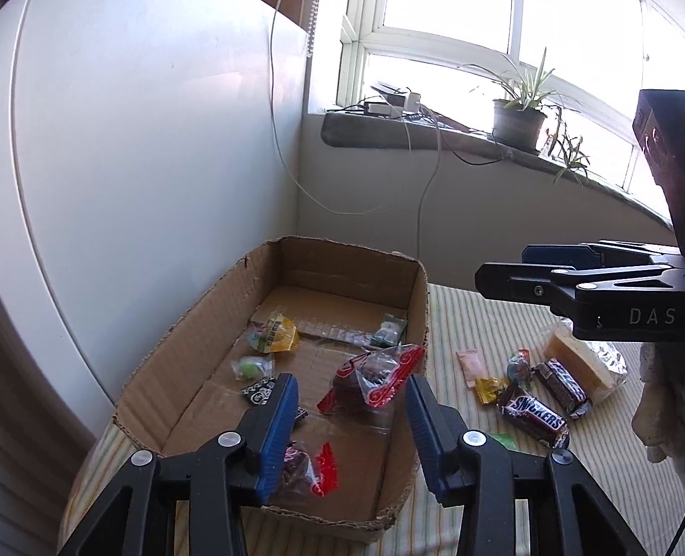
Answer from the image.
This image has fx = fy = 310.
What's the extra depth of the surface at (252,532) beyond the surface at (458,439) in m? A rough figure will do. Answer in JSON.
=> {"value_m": 0.06}
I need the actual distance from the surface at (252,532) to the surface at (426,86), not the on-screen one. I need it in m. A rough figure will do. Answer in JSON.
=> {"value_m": 1.53}
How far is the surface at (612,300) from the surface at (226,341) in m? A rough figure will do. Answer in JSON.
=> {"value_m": 0.27}
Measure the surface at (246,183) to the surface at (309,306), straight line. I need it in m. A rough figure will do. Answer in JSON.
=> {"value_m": 0.24}
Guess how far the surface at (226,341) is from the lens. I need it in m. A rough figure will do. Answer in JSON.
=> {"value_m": 0.25}
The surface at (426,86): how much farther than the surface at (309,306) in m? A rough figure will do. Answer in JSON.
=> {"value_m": 0.84}
